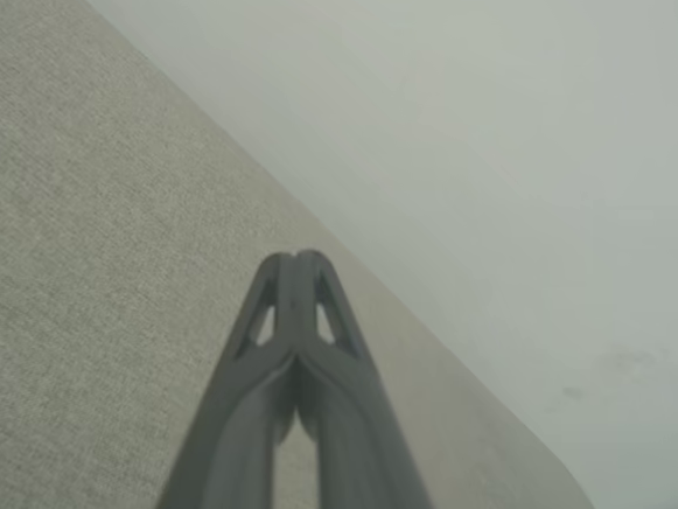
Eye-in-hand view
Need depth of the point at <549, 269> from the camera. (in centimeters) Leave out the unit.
76.3
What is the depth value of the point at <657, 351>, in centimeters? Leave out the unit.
85.0
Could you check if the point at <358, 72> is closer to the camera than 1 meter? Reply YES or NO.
YES.
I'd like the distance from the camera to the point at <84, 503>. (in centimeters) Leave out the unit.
18.7
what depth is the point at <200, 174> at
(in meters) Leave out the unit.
0.351
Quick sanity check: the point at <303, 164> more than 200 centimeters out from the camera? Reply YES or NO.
NO.
